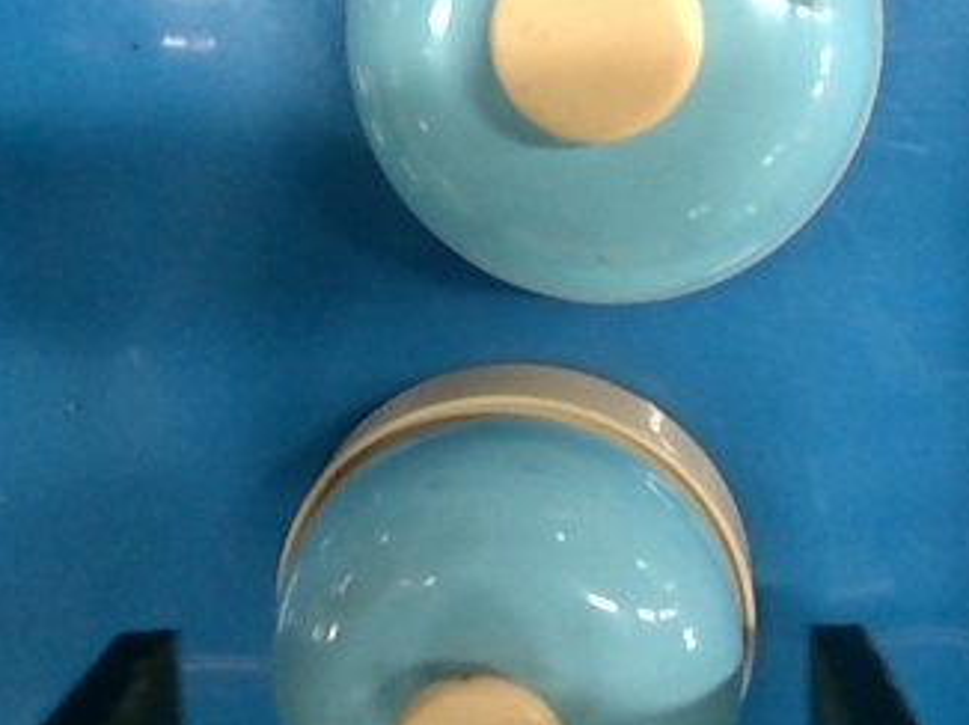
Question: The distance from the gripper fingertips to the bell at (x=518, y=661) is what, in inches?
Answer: 1.7

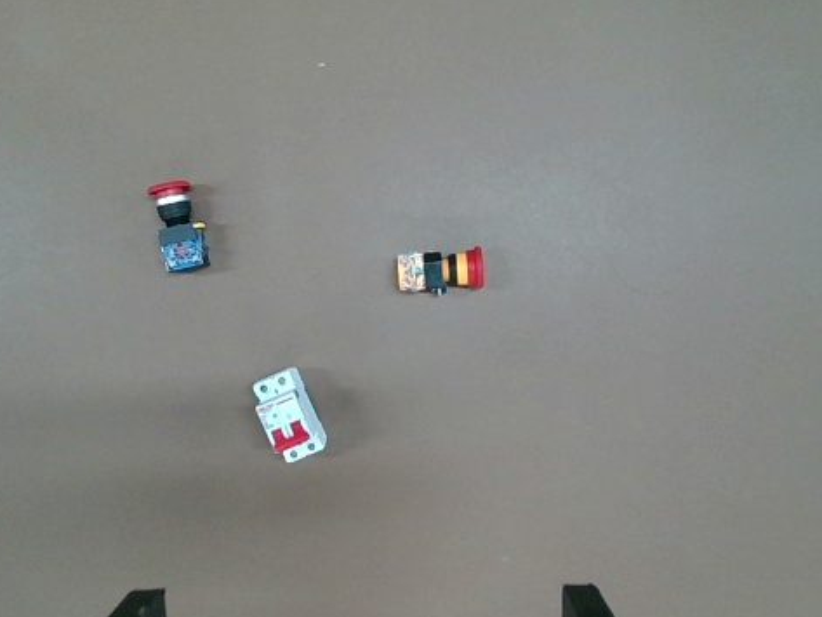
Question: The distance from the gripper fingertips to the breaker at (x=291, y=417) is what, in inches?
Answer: 16.6

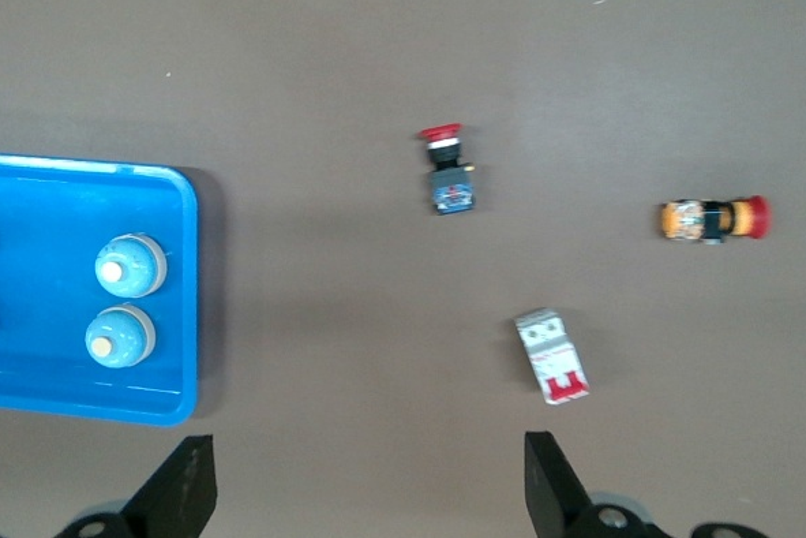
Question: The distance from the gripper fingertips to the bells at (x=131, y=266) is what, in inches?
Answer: 16.6

